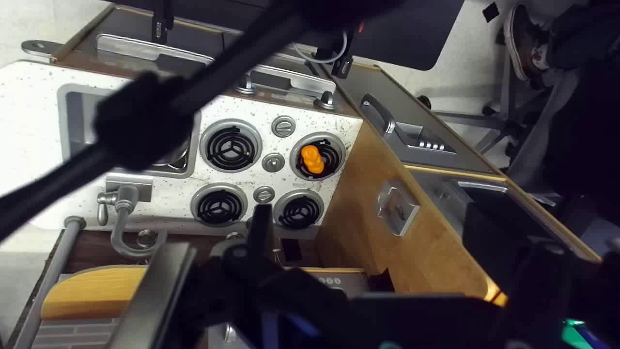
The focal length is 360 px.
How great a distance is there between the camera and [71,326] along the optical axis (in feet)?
1.939

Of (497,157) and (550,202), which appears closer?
(550,202)

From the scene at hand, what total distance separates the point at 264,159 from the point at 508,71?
3.785ft

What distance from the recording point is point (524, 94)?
146.6 cm

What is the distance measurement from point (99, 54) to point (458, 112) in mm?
1378

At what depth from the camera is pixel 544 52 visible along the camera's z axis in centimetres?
129.3

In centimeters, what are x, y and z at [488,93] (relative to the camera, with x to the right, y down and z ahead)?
(77.4, -35.1, 153.9)

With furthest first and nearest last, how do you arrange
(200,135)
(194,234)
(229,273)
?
(194,234), (200,135), (229,273)

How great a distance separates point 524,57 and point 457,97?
0.901 ft

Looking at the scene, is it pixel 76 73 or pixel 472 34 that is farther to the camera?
pixel 472 34

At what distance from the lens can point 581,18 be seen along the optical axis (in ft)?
3.773

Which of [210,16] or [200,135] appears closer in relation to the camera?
[210,16]

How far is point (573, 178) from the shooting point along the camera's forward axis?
1103mm

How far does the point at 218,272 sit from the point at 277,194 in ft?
2.556

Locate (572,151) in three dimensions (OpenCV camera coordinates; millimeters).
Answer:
(807, -72, 1090)

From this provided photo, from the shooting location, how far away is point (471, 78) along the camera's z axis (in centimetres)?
147.7

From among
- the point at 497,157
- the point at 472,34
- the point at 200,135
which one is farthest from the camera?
the point at 497,157

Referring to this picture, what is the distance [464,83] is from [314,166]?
0.978 meters

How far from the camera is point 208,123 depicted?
0.742 meters

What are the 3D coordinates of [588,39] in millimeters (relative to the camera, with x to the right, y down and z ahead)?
(872, -423, 1111)

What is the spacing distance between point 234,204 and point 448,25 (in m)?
0.587

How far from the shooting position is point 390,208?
0.672 m

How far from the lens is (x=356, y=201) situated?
2.682ft
